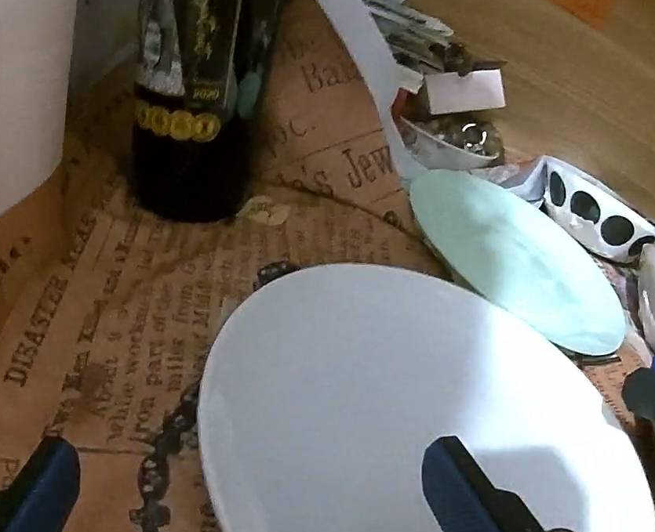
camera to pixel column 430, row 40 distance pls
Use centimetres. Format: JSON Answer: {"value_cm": 30.3}
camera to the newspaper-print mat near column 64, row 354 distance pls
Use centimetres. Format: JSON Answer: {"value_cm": 16.3}
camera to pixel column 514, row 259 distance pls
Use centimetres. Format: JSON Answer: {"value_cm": 33.3}
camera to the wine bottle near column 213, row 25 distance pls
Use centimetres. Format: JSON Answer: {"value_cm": 19.0}
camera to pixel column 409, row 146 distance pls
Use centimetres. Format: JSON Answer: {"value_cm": 38.2}
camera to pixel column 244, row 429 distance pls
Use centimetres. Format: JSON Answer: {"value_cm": 13.2}
